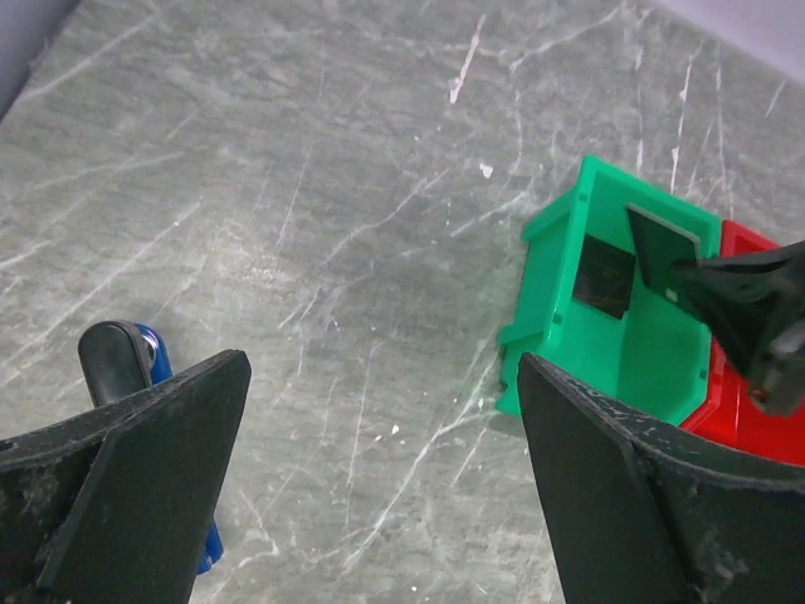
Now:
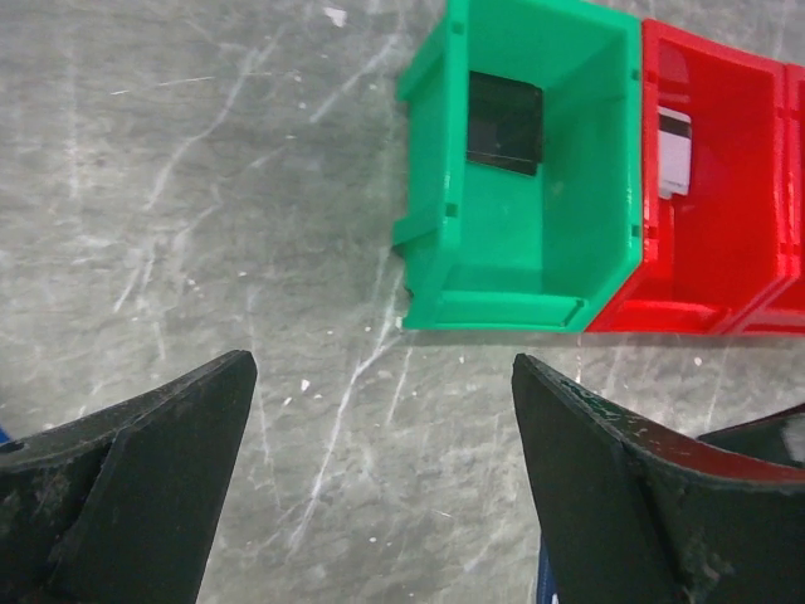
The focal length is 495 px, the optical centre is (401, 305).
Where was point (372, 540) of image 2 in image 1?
[413, 589]
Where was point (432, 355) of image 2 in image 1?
[501, 439]
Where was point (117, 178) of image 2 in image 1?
[310, 238]
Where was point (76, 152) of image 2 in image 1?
[289, 216]
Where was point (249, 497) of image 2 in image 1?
[326, 509]
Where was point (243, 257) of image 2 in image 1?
[377, 316]
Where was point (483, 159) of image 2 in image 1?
[580, 297]
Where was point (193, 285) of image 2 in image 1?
[336, 326]
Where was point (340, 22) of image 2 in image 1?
[487, 174]
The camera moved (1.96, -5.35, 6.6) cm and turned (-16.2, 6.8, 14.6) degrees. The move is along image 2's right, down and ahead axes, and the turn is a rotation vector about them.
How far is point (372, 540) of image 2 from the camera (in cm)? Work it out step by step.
Match in image 1: (413, 589)
Lens distortion: small
With the camera's turn undone = (413, 589) rotated by (16.2, -6.8, -14.6) degrees = (403, 422)
Disparity in y = 422 − 540 = -118 px
Pixels from centre = 422 − 305 = 117 px
Depth = (focal length × move down − pixels from centre × move ahead) ÷ disparity = (495 × (-5.35) − 117 × 6.6) ÷ (-118) = (-2648.25 − 772.2) ÷ (-118) = -3420.45 ÷ (-118) = 29.0 cm
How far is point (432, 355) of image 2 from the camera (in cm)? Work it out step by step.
Match in image 1: (501, 439)
Lens distortion: small
With the camera's turn undone = (501, 439) rotated by (16.2, -6.8, -14.6) degrees = (451, 275)
Disparity in y = 275 − 355 = -80 px
Pixels from centre = 275 − 305 = -30 px
Depth = (focal length × move down − pixels from centre × move ahead) ÷ disparity = (495 × (-5.35) − (-30) × 6.6) ÷ (-80) = (-2648.25 − (-198)) ÷ (-80) = -2450.25 ÷ (-80) = 30.6 cm
